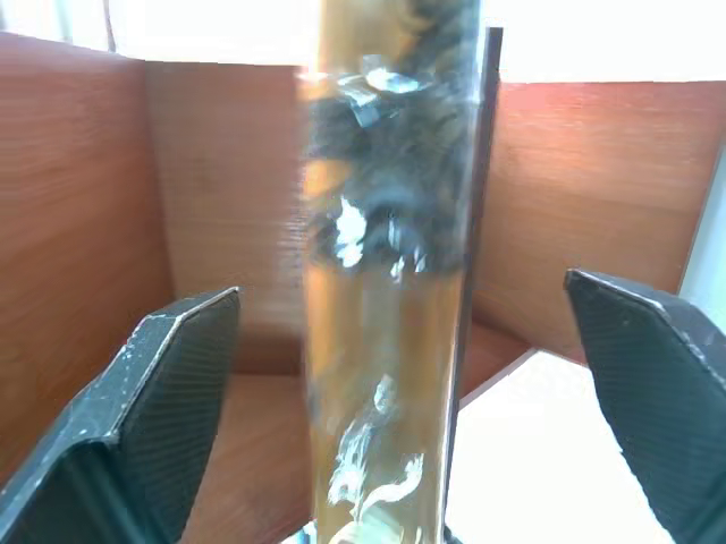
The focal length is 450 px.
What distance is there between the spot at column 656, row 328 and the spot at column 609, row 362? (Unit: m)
That's roughly 0.018 m.
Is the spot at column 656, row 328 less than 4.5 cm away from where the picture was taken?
no
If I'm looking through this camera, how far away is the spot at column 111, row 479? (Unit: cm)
About 6.4 cm from the camera.
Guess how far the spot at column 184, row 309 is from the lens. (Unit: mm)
Estimated at 87 mm.
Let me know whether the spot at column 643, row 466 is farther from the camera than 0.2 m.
no
